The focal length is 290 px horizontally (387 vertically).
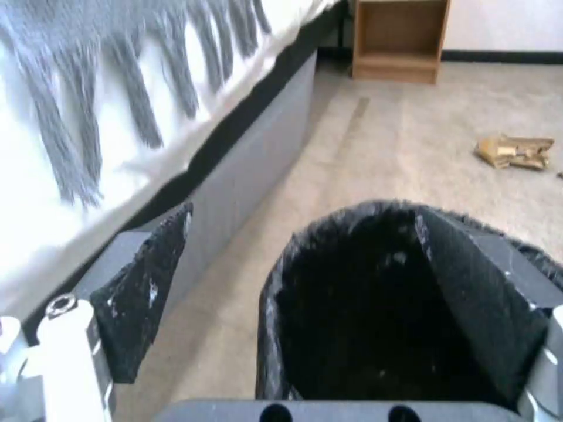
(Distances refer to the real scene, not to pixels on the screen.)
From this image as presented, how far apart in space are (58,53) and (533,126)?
1.345 metres

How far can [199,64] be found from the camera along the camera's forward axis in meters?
0.381

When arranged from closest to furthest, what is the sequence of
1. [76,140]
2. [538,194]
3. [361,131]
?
[76,140] → [538,194] → [361,131]

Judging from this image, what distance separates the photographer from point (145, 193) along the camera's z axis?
34.3 cm

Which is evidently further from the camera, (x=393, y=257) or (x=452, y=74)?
(x=452, y=74)

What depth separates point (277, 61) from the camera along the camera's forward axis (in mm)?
713

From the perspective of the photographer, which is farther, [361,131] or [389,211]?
[361,131]

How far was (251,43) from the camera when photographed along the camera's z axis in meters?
0.502

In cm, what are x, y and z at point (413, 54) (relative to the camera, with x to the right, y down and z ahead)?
(65.4, -60.1, 142.8)

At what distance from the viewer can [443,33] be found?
4.161ft

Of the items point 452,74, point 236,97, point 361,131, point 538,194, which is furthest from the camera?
point 452,74

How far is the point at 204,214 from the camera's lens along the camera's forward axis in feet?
1.846

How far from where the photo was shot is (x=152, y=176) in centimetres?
33.7

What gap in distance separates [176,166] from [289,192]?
49.7 centimetres

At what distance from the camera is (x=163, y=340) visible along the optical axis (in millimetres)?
554

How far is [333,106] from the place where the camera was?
1252 millimetres

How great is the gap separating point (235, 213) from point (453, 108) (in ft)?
3.226

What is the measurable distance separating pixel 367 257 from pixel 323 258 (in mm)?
58

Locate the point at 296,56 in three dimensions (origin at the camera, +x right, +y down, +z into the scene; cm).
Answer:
(4.1, -35.3, 85.6)

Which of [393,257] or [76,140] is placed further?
[393,257]

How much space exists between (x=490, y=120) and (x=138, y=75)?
1218mm

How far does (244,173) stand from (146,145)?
352 millimetres

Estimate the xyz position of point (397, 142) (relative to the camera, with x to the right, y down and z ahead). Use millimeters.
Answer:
(404, -187, 1004)
